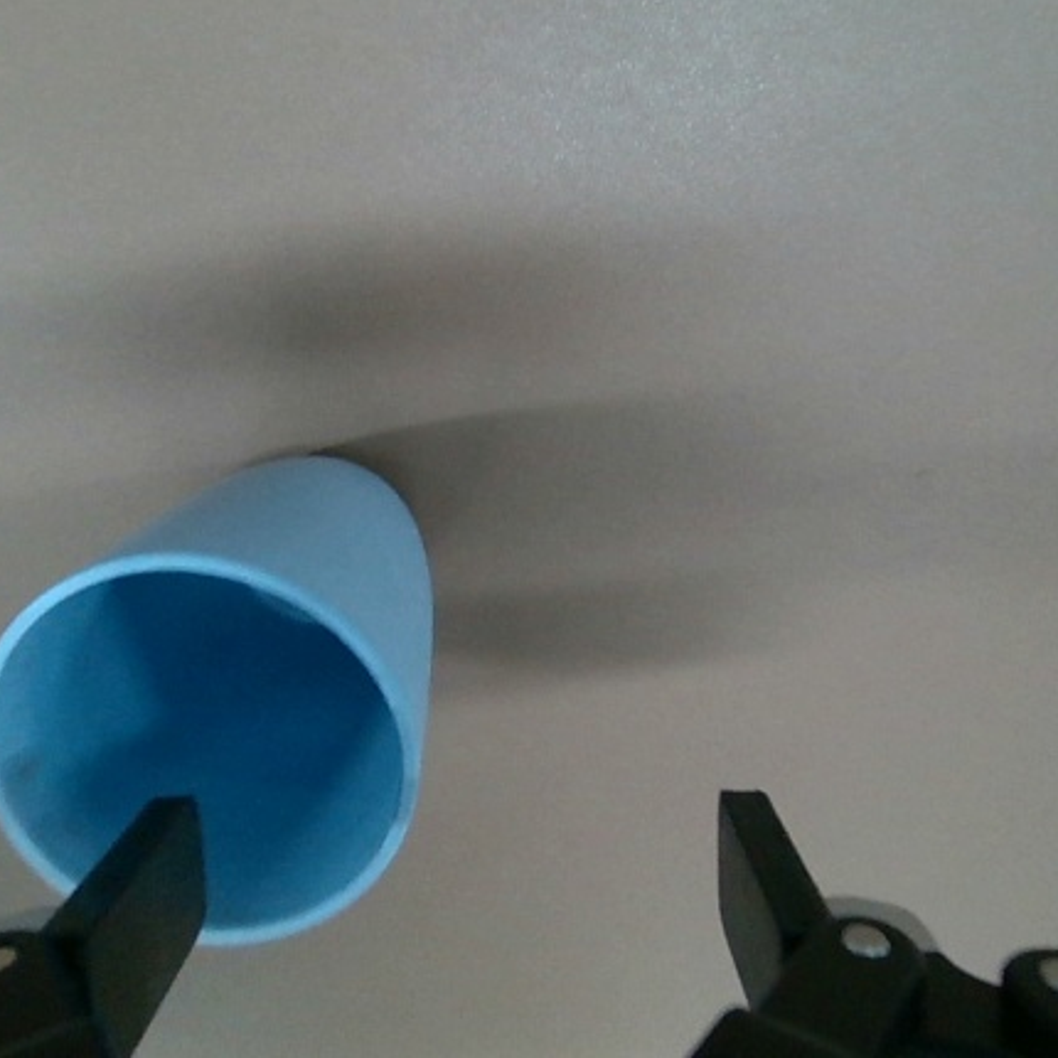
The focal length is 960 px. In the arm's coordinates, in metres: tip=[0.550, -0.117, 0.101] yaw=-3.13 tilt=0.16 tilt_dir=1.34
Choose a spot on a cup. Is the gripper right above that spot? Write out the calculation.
Cup: pixel (225, 717)
Where the gripper would land: (494, 583)
Gap right in the picture ~ -0.066 m
Gap up in the picture ~ -0.021 m
Picture right, in the arm's axes = (cos(yaw), sin(yaw)) = (cos(-3.13), sin(-3.13)) = (-1.000, -0.012)
Picture up, in the arm's axes = (-sin(yaw), cos(yaw)) = (0.012, -1.000)
Move = gap right * picture right + gap up * picture up = -0.066 * (-1.000, -0.012) + (-0.021) * (0.012, -1.000) = (0.066, 0.022) m
Goal = tip + move = (0.550, -0.117) + (0.066, 0.022) = (0.616, -0.095) m
Distance to move = sqrt(0.066**2 + 0.022**2) = 0.070 m
Lined up (within 0.02 m)? 0.070 >= 0.02, so no
